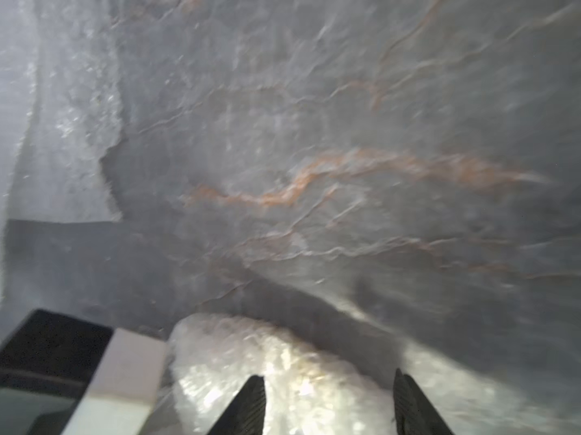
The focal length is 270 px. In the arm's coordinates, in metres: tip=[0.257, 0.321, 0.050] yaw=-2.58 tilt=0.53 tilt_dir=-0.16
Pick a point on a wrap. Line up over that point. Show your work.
Wrap: pixel (329, 378)
Spot straight below the gripper: (357, 345)
Offset right in the picture ≈ -0.010 m
Offset up in the picture ≈ -0.012 m
Picture right, in the arm's axes = (cos(yaw), sin(yaw)) = (cos(-2.58), sin(-2.58)) = (-0.846, -0.533)
Picture up, in the arm's axes = (-sin(yaw), cos(yaw)) = (0.533, -0.846)
Move = offset right × picture right + offset up × picture up = -0.010 × (-0.846, -0.533) + (-0.012) × (0.533, -0.846) = (0.002, 0.015) m
New position = tip + move = (0.257, 0.321) + (0.002, 0.015) = (0.259, 0.336) m
Distance to move = √(0.002² + 0.015²) = 0.015 m
Lined up before the move (within 0.02 m)? 0.015 < 0.02, so yes
